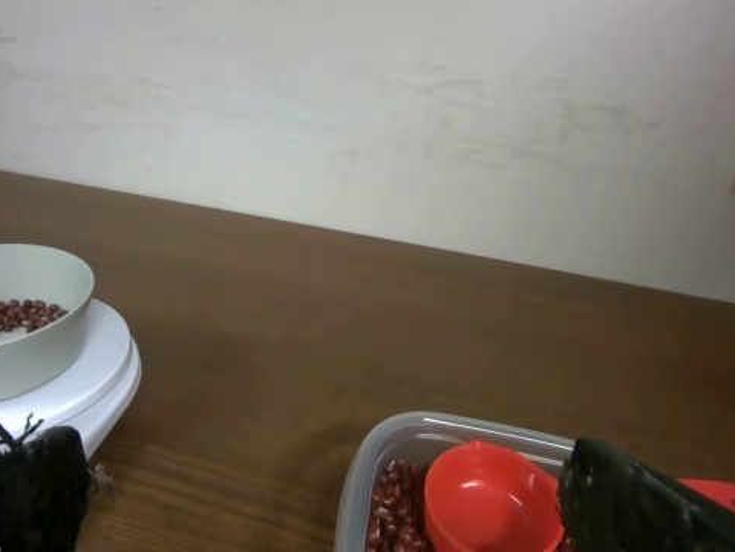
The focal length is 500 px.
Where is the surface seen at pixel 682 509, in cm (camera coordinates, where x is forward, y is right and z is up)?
(6.9, 4.2, -3.1)

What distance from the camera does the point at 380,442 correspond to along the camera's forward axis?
239 mm

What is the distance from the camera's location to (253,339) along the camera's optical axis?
412mm

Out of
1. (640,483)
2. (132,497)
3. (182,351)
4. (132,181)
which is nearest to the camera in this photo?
(640,483)

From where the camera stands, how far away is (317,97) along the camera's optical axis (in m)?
0.570

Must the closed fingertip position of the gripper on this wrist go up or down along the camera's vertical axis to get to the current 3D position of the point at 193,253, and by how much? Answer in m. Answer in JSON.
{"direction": "up", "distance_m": 0.059}

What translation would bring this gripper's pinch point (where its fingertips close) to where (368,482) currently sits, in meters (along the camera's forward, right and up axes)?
(0.127, 0.007, -0.057)

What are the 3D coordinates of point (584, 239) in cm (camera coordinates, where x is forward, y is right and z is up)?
(61.3, 25.8, 4.3)

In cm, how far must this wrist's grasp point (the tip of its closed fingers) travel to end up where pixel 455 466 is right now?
16.5

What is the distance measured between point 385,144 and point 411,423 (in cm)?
40.4

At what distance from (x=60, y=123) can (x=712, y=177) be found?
782mm

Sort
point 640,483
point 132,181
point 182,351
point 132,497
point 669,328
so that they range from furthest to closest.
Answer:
point 132,181 > point 669,328 > point 182,351 > point 132,497 > point 640,483

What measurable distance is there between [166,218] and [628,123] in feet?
1.759

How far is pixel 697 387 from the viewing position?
45.8cm

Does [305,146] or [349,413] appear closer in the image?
[349,413]

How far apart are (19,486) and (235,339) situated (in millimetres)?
342

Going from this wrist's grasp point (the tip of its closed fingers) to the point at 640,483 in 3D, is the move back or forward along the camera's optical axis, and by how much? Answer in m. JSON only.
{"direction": "back", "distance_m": 0.018}

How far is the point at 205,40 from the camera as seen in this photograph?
1.817 ft

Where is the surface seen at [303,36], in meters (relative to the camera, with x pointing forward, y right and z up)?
(0.543, -0.071, 0.265)

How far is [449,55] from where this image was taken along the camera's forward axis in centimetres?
53.8

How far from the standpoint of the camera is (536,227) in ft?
2.009

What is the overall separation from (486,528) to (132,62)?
60.7 centimetres

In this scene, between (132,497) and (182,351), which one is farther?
(182,351)

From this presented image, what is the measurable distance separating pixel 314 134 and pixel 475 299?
0.267m

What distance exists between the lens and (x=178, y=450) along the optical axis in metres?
0.301

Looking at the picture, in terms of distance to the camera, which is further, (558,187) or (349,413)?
(558,187)

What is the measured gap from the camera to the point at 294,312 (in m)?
0.459
